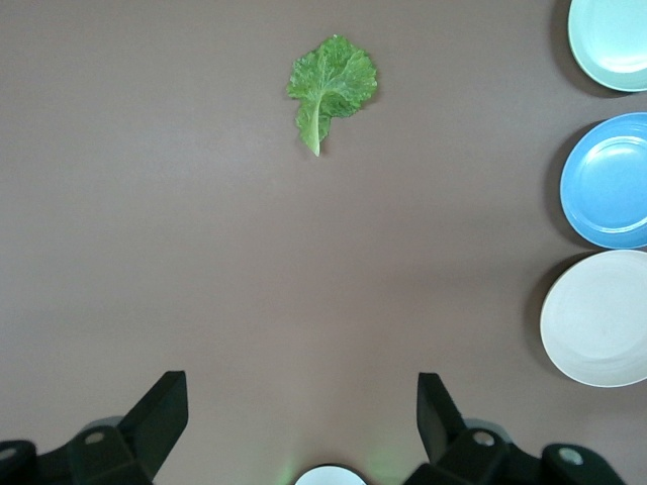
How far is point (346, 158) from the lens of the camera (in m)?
0.60

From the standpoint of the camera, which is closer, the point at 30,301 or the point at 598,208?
the point at 598,208

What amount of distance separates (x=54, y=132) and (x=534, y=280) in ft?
2.62

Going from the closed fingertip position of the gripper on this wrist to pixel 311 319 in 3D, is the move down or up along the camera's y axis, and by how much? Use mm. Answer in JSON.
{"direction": "down", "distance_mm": 59}

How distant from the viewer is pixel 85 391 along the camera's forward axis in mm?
695

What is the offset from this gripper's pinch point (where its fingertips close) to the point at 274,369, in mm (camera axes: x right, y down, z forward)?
(-79, 147, 506)

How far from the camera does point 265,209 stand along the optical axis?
623 millimetres

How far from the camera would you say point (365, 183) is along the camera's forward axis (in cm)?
60.9

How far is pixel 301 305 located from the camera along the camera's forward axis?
64.8 cm

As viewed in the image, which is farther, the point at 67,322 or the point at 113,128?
the point at 67,322

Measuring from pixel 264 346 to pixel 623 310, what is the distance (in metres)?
0.58

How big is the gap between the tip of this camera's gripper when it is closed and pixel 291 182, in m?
0.48

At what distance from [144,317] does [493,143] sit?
2.076 ft

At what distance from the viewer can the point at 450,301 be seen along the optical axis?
635 mm

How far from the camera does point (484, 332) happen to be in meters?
0.64

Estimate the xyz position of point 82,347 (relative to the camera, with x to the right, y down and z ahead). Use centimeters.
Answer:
(-42.8, 17.6, 68.0)

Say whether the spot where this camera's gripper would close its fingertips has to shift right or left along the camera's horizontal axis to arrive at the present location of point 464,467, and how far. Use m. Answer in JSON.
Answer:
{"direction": "right", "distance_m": 0.043}

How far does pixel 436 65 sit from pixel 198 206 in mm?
423

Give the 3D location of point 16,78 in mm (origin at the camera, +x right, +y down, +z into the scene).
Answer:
(-481, -262, 605)

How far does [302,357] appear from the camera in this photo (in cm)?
66.3

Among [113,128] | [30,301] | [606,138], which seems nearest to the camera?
[606,138]

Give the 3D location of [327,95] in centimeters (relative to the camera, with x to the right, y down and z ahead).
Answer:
(0.1, -22.4, 57.8)

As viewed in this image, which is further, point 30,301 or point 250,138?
point 30,301

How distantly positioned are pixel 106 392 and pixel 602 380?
33.01 inches

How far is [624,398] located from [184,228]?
0.78 metres

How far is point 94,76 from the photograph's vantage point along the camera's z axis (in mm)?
599

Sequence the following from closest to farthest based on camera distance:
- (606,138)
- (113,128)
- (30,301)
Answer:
(606,138) < (113,128) < (30,301)
